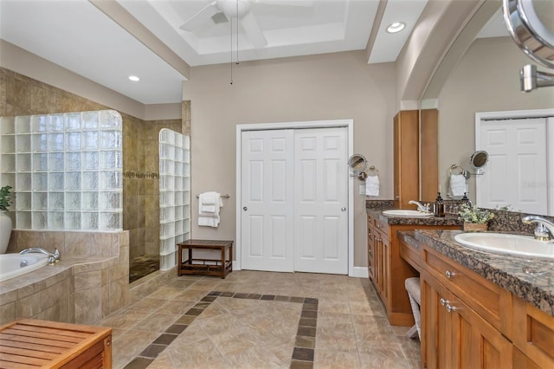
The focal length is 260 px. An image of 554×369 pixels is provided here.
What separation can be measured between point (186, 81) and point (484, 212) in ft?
12.6

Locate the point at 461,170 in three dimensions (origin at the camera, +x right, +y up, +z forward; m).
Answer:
(1.55, 0.12, 2.15)

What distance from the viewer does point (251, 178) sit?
11.9 feet

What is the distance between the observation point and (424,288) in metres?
1.50

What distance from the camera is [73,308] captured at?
2.22m

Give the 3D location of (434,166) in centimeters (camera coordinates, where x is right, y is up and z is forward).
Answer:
(161, 18, 260)

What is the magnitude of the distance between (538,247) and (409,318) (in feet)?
4.25

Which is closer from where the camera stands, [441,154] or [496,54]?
[496,54]

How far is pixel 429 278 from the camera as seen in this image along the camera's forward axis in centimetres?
141

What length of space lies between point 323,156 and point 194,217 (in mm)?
2052

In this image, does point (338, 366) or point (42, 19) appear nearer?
point (338, 366)

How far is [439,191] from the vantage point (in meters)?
2.51

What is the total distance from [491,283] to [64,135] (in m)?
3.48

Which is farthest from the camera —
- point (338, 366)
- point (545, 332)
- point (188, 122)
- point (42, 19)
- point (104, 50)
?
point (188, 122)

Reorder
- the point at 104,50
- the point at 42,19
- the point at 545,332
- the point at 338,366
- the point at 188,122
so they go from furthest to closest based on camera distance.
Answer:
the point at 188,122
the point at 104,50
the point at 42,19
the point at 338,366
the point at 545,332

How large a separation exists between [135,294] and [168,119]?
316 centimetres

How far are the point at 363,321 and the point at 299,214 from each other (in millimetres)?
1585

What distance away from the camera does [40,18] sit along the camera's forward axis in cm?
238

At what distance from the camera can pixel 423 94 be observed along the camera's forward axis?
2822 mm

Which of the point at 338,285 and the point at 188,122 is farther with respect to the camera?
the point at 188,122

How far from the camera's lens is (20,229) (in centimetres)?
267

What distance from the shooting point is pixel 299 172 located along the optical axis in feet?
11.6

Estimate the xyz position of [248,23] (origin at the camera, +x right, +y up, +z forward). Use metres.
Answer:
(-0.28, 1.59, 2.53)
